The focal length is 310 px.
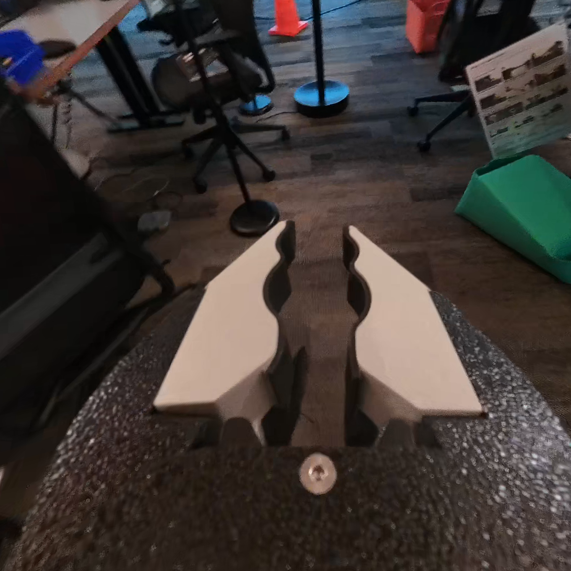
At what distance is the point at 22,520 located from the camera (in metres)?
1.05

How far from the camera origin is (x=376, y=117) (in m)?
1.87

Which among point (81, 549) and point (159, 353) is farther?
point (159, 353)

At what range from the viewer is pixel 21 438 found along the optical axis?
0.76 metres

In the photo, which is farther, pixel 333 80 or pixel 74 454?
pixel 333 80

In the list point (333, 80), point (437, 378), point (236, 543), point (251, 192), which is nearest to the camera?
point (236, 543)

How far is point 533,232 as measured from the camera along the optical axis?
97.8cm

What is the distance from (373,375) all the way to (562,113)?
153.2 cm

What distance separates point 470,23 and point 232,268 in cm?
167.7

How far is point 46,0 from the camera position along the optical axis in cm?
167.8

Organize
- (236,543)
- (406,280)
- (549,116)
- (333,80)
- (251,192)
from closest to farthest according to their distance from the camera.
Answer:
(236,543) → (406,280) → (549,116) → (251,192) → (333,80)

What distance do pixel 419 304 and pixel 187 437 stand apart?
0.07m

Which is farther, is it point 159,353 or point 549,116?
point 549,116

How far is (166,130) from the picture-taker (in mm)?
2162

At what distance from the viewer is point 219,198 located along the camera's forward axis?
1686mm

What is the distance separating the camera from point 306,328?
1.20 metres

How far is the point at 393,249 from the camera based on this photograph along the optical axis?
131.7 cm

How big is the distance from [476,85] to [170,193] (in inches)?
61.53

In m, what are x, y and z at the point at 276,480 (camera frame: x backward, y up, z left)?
(-0.052, -0.030, 0.001)

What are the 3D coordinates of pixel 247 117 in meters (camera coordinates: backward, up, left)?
(-2.105, 1.190, 0.265)

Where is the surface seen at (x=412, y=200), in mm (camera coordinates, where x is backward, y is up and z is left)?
(-1448, 426, -637)

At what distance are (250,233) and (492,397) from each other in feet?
4.80

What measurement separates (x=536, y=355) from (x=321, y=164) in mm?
1343
